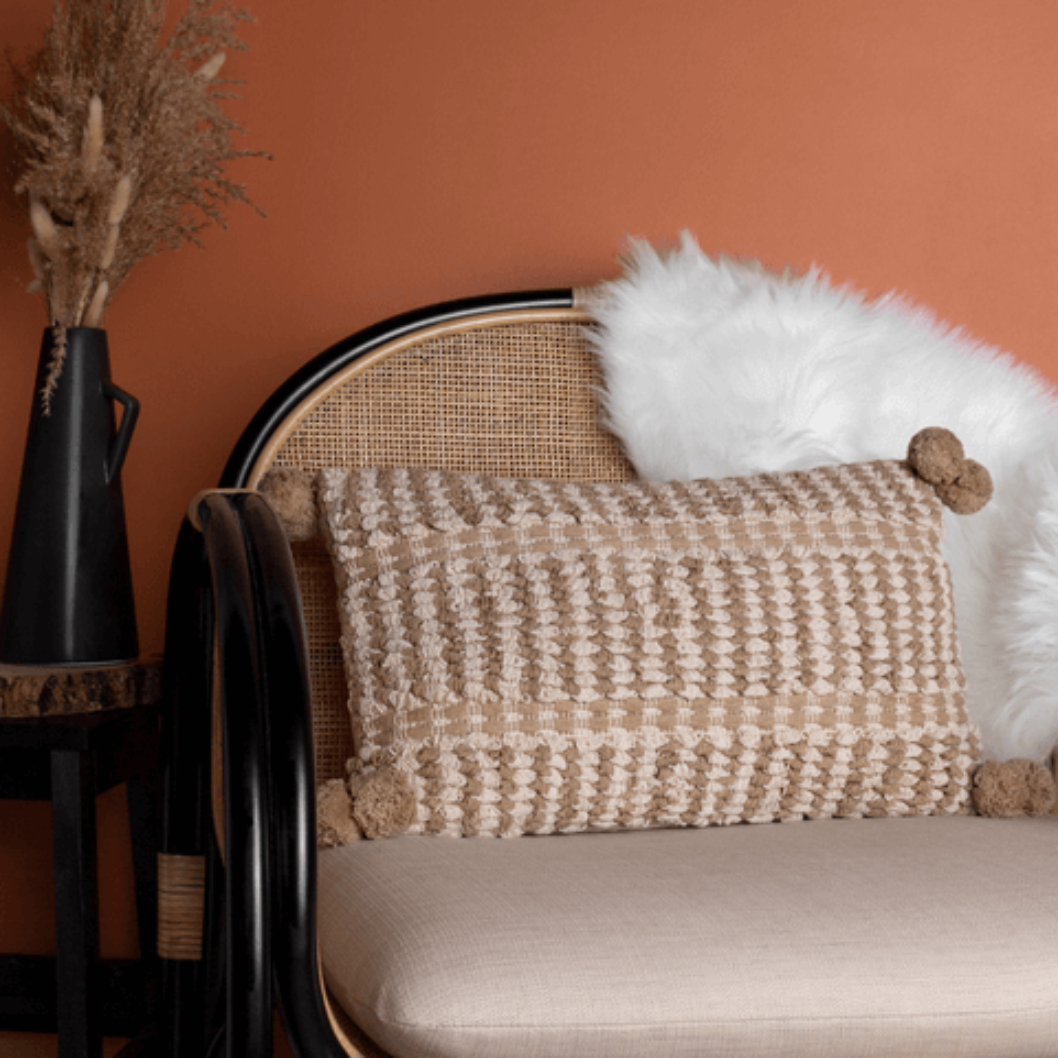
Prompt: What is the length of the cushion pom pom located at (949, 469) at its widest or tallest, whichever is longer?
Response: 0.08 m.

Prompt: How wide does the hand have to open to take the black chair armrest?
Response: 0.09 m.

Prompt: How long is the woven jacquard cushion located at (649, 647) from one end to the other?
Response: 0.49 m.

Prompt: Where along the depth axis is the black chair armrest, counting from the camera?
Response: 1.13 m.

